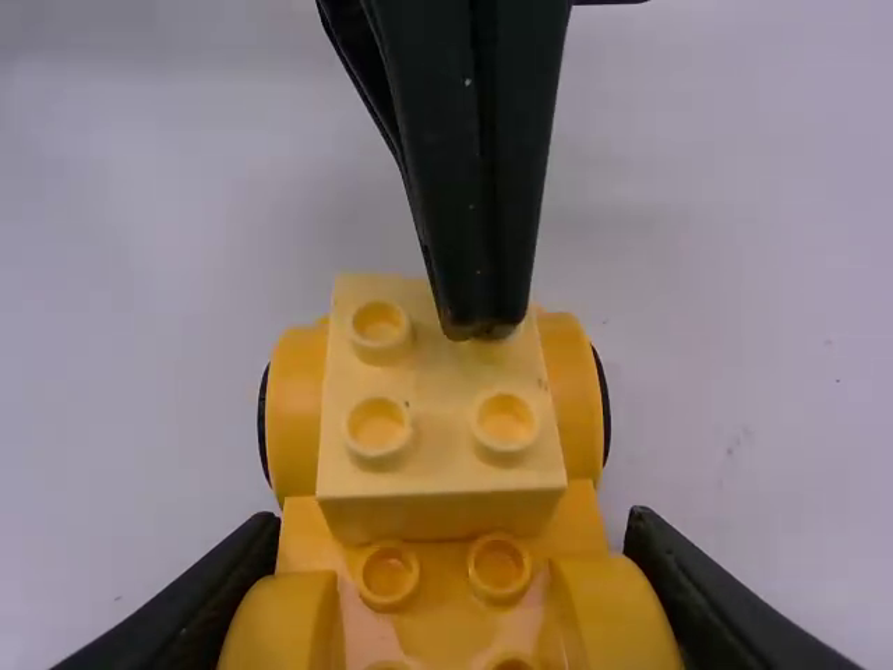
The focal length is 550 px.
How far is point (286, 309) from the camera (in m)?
0.15
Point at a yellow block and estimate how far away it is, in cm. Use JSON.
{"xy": [441, 447], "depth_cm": 7.5}
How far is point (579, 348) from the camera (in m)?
0.09
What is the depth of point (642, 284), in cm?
14.9
